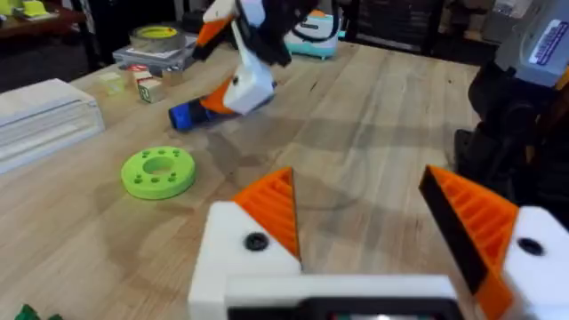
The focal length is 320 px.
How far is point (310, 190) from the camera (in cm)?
41.9
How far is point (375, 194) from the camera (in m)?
0.42
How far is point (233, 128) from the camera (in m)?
0.52
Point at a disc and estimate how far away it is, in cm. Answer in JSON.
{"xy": [159, 172], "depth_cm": 42.2}
